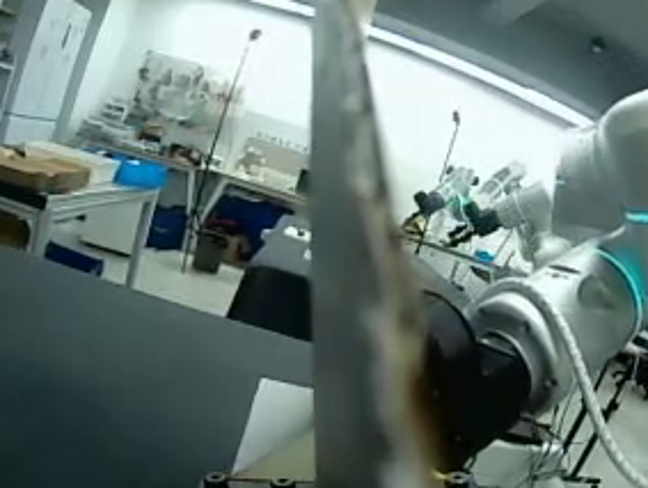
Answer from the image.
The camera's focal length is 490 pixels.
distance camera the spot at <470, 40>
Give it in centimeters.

Around 431.3 centimeters.

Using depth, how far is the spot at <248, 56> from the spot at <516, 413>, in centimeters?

I'd say 484.4 centimeters.

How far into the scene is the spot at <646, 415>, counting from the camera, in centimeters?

Somewhere near 326.8 centimeters.

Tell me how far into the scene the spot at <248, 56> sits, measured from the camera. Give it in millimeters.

Around 4604 millimeters.

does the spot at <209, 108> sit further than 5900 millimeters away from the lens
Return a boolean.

False

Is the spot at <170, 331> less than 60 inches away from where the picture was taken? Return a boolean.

True

